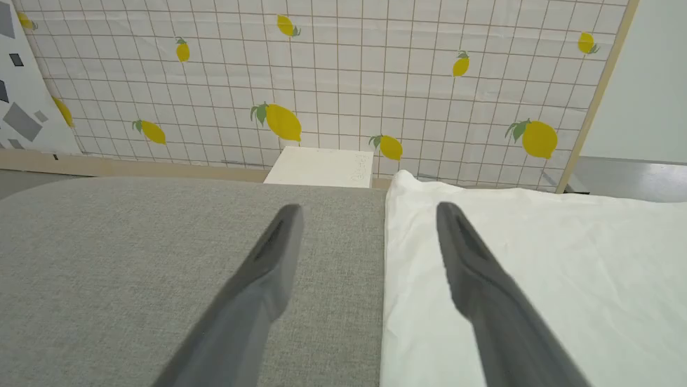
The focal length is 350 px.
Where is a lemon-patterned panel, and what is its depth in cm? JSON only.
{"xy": [330, 54], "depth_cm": 73.0}
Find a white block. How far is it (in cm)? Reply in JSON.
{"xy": [320, 165], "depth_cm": 80.1}
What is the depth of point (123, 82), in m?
0.811
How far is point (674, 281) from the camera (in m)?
0.230
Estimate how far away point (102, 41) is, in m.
0.756
